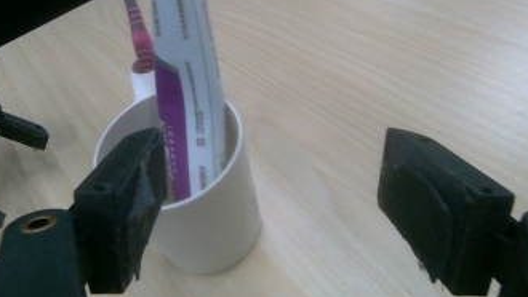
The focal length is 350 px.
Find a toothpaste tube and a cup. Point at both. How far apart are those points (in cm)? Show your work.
Toothpaste tube: at (191, 101), depth ≈ 17.8 cm
Cup: at (207, 225), depth ≈ 17.1 cm
Offset across the image ≈ 6.2 cm
Depth offset = 17.8 - 17.1 = 0.7 cm
Straight-line distance = sqrt(offset across the image^2 + depth offset^2) = sqrt(6.2^2 + 0.7^2) = 6.2 cm
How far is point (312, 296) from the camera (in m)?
0.206
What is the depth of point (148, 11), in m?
0.454
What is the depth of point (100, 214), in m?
0.066
